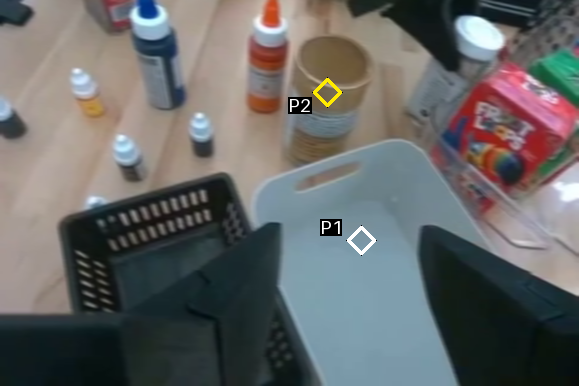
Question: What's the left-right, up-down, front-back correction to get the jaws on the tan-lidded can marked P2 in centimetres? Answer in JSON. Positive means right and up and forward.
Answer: {"right_cm": -0.7, "up_cm": 1.1, "forward_cm": 18.5}

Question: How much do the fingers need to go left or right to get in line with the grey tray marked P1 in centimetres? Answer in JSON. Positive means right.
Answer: {"right_cm": 2.2}

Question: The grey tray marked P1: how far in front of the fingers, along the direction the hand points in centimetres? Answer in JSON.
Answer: {"result_cm": 19.5}

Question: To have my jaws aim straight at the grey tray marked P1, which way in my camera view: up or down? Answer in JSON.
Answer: {"result": "down"}

